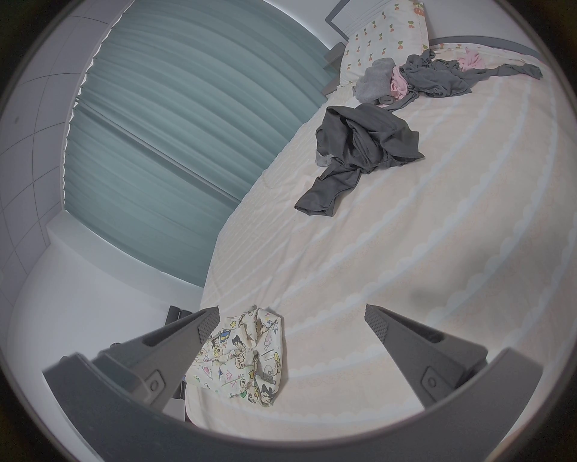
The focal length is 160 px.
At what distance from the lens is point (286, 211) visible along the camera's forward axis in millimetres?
512

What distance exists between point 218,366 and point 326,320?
350 mm

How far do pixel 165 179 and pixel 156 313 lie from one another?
67.13 inches

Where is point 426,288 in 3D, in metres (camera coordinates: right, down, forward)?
(0.160, 0.066, 0.137)

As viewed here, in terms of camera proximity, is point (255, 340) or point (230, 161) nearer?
point (255, 340)

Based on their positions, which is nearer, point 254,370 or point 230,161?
point 254,370

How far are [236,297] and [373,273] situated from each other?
1.507 feet

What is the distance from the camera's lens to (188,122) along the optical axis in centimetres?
103.1

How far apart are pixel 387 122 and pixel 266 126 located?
1281mm

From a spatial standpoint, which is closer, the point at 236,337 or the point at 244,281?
the point at 236,337

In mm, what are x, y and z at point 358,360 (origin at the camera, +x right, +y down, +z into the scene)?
(88, 164, 152)

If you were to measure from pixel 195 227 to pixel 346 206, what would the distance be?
1791mm

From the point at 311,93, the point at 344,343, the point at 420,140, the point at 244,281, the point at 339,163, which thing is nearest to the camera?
the point at 344,343

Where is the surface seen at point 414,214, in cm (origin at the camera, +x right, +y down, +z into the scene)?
(18.3, -2.5, 18.7)

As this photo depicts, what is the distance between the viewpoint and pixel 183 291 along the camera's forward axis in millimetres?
1990

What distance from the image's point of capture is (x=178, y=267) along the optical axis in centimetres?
191.7

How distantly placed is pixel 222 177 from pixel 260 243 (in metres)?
1.13

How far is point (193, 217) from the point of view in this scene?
1571 mm

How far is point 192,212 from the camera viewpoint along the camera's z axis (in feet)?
5.03

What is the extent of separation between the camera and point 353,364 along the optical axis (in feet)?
0.50

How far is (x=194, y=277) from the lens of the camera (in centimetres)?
207.5

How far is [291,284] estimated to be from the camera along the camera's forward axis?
322 millimetres

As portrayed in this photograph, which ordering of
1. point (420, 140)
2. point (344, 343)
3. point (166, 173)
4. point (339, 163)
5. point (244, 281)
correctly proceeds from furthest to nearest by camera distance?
point (166, 173) → point (244, 281) → point (339, 163) → point (420, 140) → point (344, 343)
